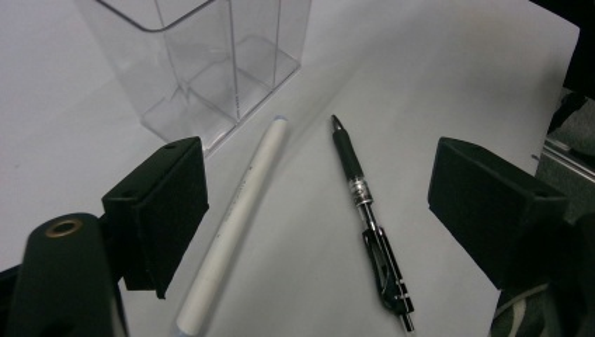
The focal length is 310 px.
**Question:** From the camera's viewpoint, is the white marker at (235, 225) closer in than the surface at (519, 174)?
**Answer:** No

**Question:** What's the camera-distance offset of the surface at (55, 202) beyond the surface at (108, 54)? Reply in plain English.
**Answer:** The offset in depth of the surface at (55, 202) relative to the surface at (108, 54) is 1.0 inches.

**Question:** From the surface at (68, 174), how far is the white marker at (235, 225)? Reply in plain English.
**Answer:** Measured point to point, the surface at (68, 174) and the white marker at (235, 225) are 4.5 inches apart.

